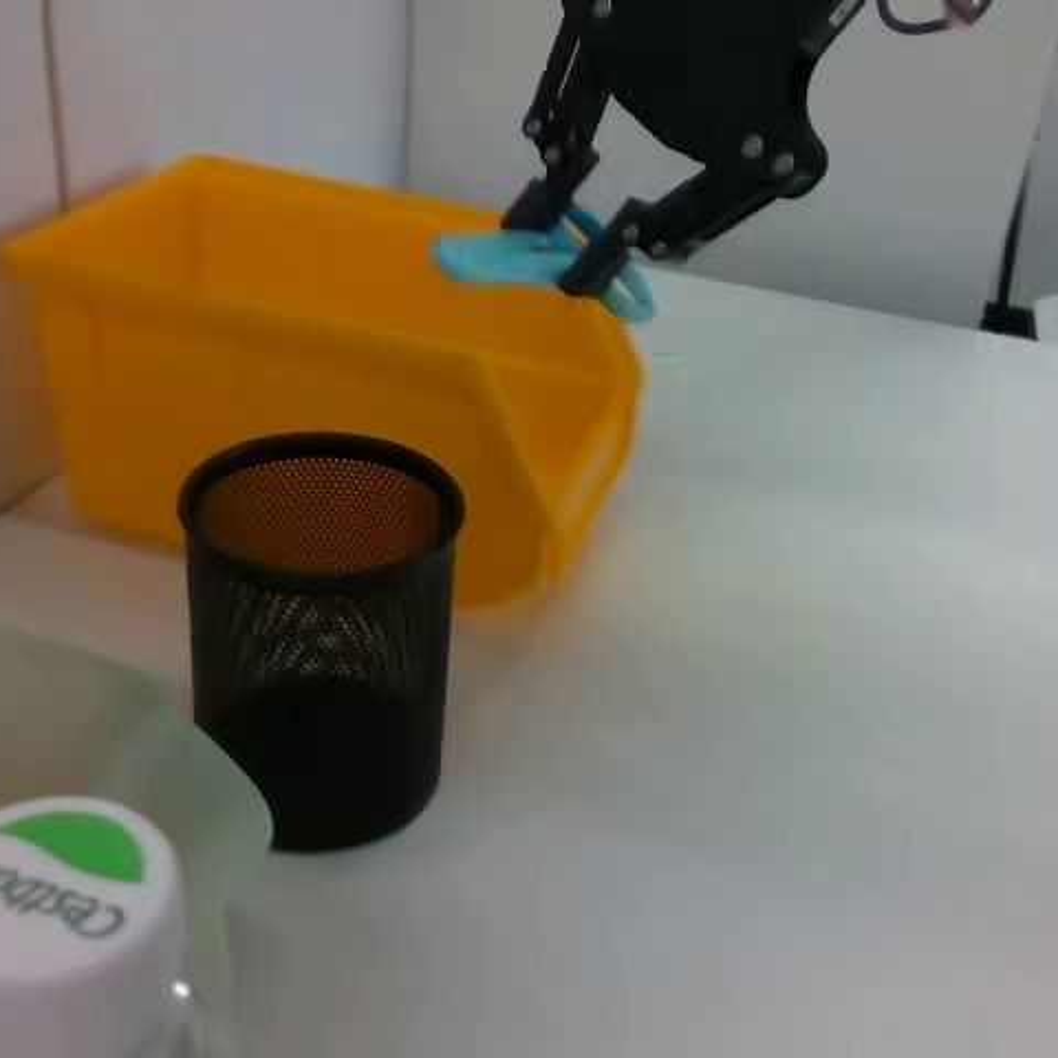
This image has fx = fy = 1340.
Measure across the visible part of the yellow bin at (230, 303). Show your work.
True size ~ 24.5 cm
Opposite edges: (39, 315), (632, 439)
Size in pixels = sqrt((632 - 39)**2 + (439 - 315)**2) = 606 px
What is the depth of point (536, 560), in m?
0.49
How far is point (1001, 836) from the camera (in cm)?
44.7
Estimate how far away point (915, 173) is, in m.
0.84
